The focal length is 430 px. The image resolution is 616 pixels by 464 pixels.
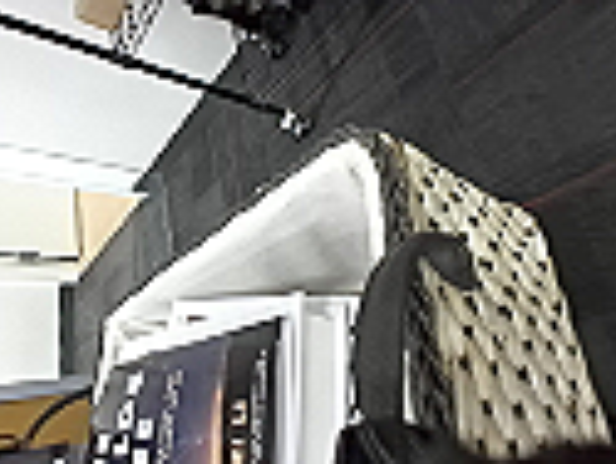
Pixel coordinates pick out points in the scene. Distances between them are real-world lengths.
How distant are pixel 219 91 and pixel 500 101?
2.330 feet

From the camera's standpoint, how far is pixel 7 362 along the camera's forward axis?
9.846 feet

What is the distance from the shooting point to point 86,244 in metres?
3.340

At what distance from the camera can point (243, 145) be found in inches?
65.21

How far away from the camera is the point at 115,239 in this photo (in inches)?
105.93

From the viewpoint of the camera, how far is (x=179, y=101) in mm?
1793

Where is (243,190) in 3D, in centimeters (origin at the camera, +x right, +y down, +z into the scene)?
(-24.0, -15.7, 162.2)

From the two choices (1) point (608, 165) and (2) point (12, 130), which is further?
(2) point (12, 130)

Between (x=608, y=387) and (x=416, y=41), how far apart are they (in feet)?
2.849

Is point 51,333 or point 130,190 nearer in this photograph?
point 130,190

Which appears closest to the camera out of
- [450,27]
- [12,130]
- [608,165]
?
[608,165]

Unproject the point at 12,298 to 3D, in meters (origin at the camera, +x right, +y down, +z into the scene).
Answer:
(-2.145, 0.484, 3.126)

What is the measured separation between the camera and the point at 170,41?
1493mm

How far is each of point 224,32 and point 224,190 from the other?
0.578m

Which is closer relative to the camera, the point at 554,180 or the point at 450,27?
the point at 554,180

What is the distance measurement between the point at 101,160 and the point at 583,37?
190.4 cm

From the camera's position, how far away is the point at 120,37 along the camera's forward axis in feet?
3.502

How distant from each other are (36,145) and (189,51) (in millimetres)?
823

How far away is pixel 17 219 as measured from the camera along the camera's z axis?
318.9 centimetres

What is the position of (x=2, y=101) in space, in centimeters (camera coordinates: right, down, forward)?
(-112.8, -48.3, 159.7)

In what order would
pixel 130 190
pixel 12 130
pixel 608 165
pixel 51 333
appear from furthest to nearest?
pixel 51 333 → pixel 130 190 → pixel 12 130 → pixel 608 165

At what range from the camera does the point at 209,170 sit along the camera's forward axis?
6.039ft

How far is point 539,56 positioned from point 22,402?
67.15 inches
